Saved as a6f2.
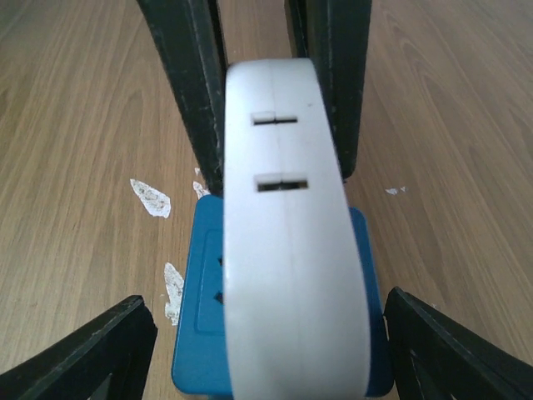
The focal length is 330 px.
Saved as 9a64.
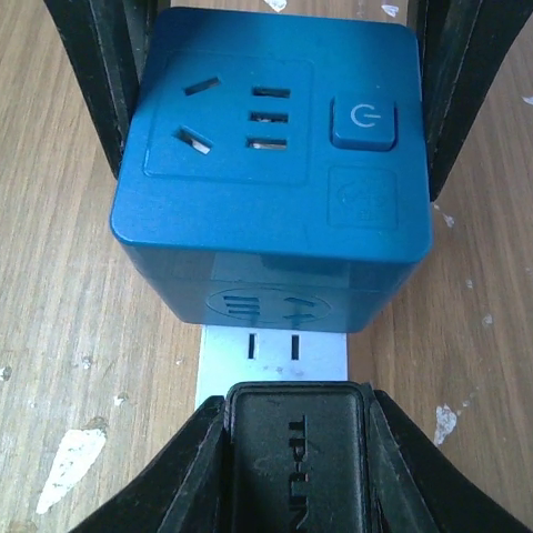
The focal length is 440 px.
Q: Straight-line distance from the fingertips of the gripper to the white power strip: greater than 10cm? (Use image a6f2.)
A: no
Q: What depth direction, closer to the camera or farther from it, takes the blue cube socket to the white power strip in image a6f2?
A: closer
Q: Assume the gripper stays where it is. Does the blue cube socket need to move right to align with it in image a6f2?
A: yes
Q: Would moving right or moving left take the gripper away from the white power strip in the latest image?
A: right
